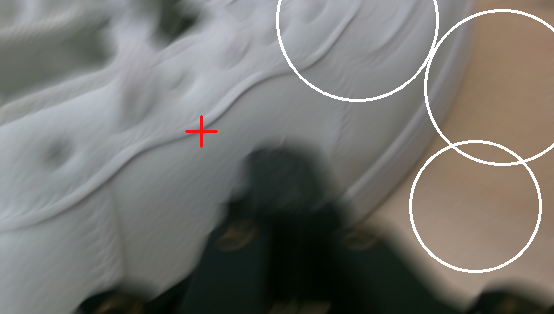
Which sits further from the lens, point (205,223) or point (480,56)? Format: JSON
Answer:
{"answer": "point (480,56)"}
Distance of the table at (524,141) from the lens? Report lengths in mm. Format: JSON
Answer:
{"answer_mm": 153}
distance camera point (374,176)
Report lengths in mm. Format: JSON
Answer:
{"answer_mm": 133}
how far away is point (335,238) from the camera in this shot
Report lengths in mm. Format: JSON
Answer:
{"answer_mm": 72}
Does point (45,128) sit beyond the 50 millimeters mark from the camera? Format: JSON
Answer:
{"answer": true}
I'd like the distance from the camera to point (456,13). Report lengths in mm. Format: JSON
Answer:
{"answer_mm": 152}
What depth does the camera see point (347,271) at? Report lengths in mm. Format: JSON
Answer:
{"answer_mm": 65}
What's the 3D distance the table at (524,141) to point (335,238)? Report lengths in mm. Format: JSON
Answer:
{"answer_mm": 119}
